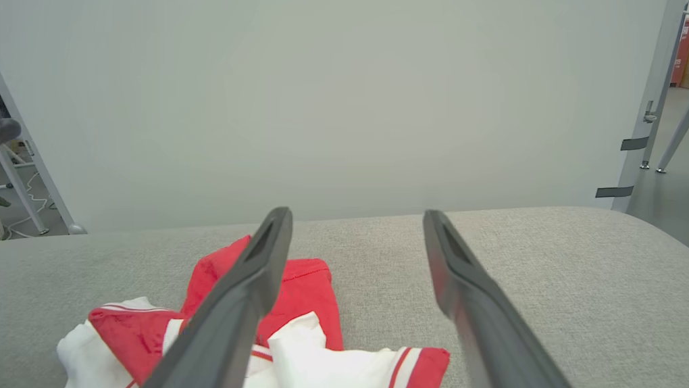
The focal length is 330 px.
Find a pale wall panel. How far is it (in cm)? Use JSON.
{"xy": [319, 80], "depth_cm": 56.0}
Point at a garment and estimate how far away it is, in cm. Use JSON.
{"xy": [300, 291], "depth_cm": 27.0}
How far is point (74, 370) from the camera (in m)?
0.24
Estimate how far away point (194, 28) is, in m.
0.54
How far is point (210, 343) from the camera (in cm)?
6.4
